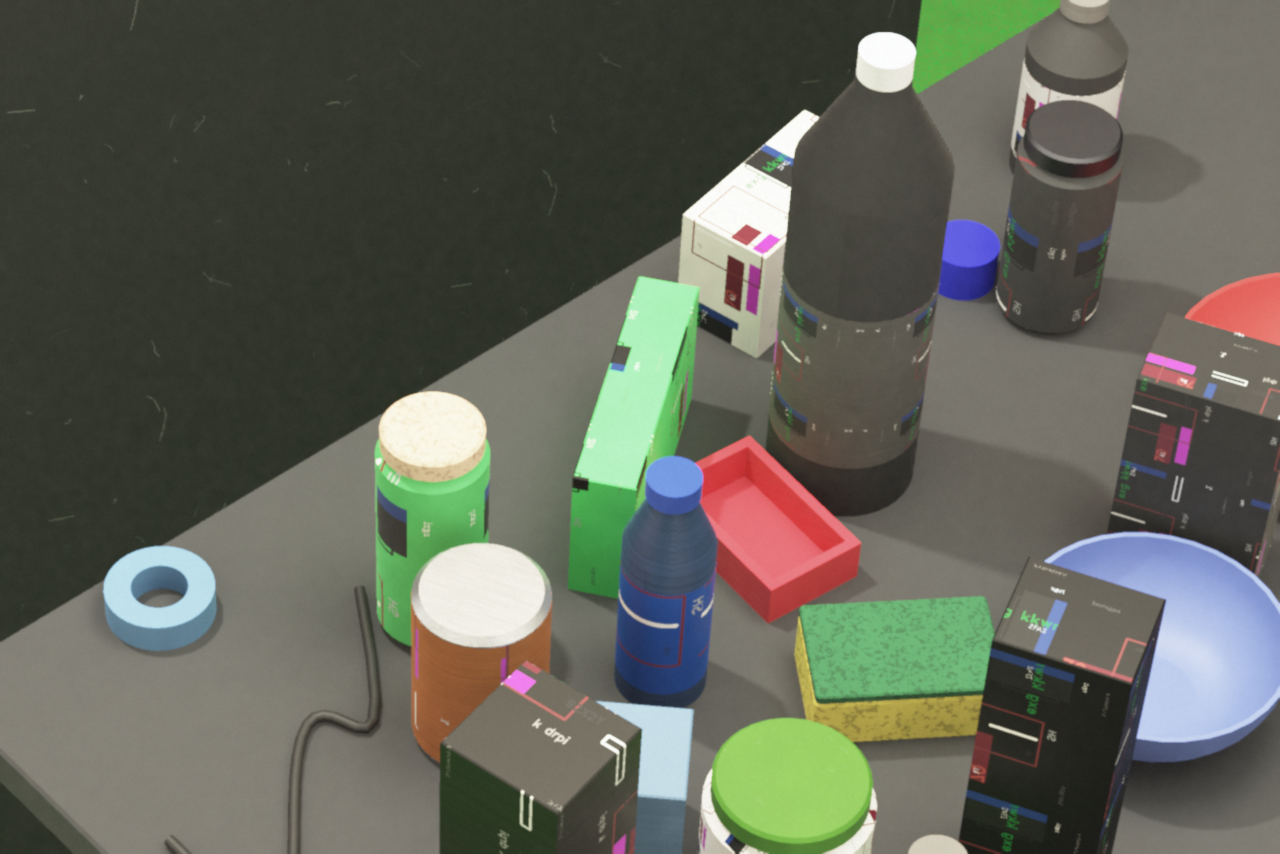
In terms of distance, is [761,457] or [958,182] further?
[958,182]

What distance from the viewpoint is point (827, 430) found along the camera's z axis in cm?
206.7

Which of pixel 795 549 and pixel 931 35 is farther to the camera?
pixel 931 35

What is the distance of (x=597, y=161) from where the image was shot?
8.975 feet

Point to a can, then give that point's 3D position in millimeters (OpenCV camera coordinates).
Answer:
(472,632), at (-87, 107, 1891)

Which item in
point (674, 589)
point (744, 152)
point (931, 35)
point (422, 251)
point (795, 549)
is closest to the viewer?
point (674, 589)

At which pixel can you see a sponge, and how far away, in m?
(895,666), 1.980 m

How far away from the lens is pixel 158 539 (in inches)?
102.70

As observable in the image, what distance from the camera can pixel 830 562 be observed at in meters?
2.05

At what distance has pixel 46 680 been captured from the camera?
2000 millimetres

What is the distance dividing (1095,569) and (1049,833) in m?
0.24

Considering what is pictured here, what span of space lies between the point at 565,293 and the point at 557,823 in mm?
1136

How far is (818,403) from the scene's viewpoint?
2.06 meters

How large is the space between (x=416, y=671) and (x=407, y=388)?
80.8cm

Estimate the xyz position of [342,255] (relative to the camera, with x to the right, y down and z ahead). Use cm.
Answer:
(-21.0, -12.1, 257.5)

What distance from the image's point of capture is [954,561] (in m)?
2.09

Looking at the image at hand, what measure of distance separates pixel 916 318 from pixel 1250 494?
8.19 inches

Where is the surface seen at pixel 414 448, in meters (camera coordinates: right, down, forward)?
(-0.119, 0.011, 1.928)

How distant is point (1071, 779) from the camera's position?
5.938 ft
